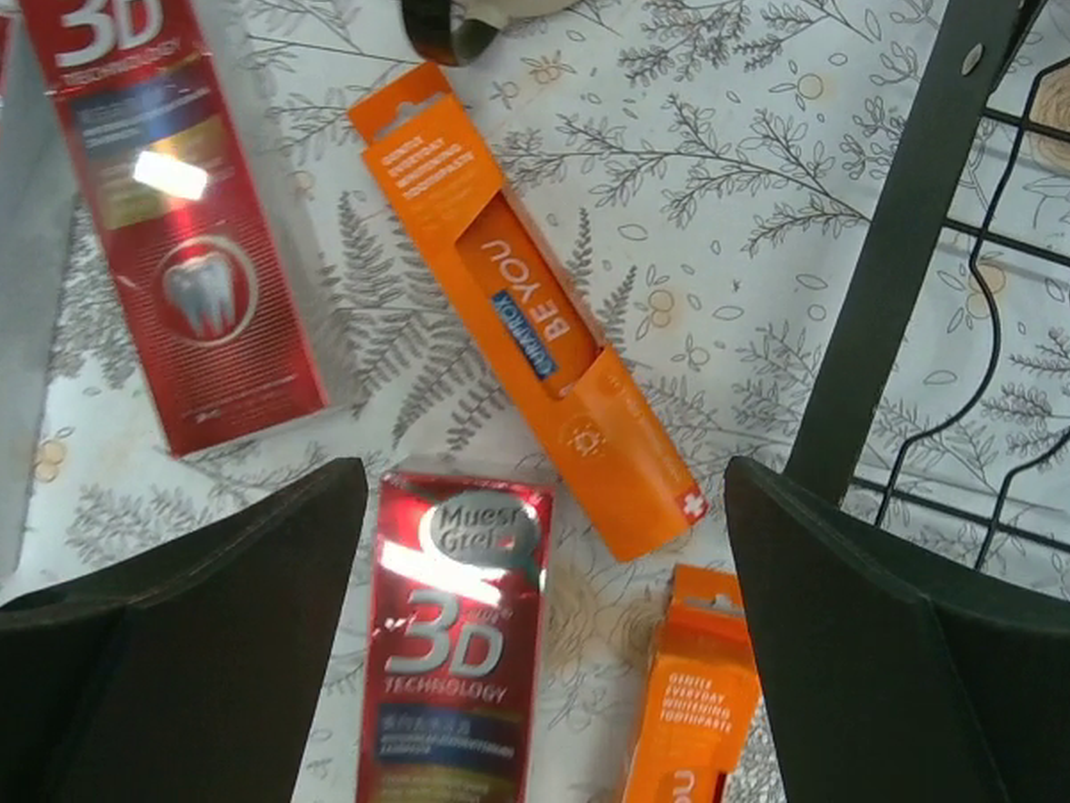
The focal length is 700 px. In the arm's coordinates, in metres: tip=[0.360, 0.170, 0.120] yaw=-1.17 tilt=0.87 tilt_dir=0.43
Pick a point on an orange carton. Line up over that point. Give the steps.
Orange carton: pixel (428, 157)
Where the gripper would land: (556, 442)
Offset right in the image ~ -0.041 m
Offset up in the image ~ 0.092 m
Image right, in the arm's axes = (cos(yaw), sin(yaw)) = (cos(-1.17), sin(-1.17)) = (0.390, -0.921)
Image up, in the arm's axes = (-sin(yaw), cos(yaw)) = (0.921, 0.390)
Move = offset right * image right + offset up * image up = -0.041 * (0.390, -0.921) + 0.092 * (0.921, 0.390) = (0.069, 0.074) m
Target = tip + move = (0.360, 0.170) + (0.069, 0.074) = (0.429, 0.244) m
Distance to move = sqrt(0.069**2 + 0.074**2) = 0.101 m
Lined up before the move (within 0.02 m)? 0.101 >= 0.02, so no
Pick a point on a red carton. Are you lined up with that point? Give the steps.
Red carton: pixel (134, 32)
Where the gripper would land: (556, 442)
Offset right in the image ~ -0.134 m
Offset up in the image ~ 0.132 m
Image right, in the arm's axes = (cos(yaw), sin(yaw)) = (cos(-1.17), sin(-1.17)) = (0.390, -0.921)
Image up, in the arm's axes = (-sin(yaw), cos(yaw)) = (0.921, 0.390)
Move = offset right * image right + offset up * image up = -0.134 * (0.390, -0.921) + 0.132 * (0.921, 0.390) = (0.069, 0.175) m
Target = tip + move = (0.360, 0.170) + (0.069, 0.175) = (0.429, 0.345) m
Distance to move = sqrt(0.069**2 + 0.175**2) = 0.188 m
Lined up (within 0.02 m)? 0.188 >= 0.02, so no
